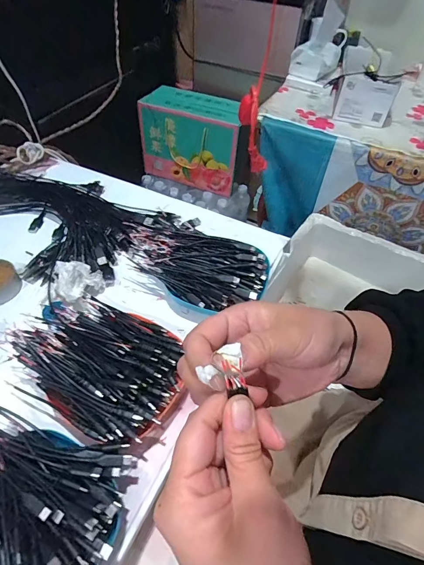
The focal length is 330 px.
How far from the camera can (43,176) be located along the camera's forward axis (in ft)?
2.06

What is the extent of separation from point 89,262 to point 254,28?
85.5cm

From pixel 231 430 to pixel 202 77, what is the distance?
1.16 meters

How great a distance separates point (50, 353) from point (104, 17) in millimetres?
801

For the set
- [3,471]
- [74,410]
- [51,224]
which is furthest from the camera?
[51,224]

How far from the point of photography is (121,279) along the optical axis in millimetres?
488

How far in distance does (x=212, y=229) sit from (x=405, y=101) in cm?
78.9

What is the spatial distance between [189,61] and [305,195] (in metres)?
0.57

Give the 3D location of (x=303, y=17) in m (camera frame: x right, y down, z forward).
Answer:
(0.257, -0.742, 0.929)

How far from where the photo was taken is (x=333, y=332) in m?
0.23

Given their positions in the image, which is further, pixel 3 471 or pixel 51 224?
pixel 51 224

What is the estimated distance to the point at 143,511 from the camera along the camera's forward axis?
0.31 metres

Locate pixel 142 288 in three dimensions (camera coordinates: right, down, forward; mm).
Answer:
(-100, 9, 479)

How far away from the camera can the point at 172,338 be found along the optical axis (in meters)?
0.39

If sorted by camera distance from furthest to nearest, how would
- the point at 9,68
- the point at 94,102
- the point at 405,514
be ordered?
the point at 94,102 > the point at 9,68 > the point at 405,514

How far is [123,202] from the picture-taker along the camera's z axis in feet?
2.00

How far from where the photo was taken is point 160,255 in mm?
453

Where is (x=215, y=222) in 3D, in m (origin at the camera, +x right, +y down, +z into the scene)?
(0.006, -0.103, 0.576)

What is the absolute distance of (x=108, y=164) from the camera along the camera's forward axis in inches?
44.77

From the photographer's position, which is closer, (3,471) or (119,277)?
(3,471)

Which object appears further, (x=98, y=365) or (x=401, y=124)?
(x=401, y=124)

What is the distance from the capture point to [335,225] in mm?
854

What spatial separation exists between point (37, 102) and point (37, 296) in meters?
0.48
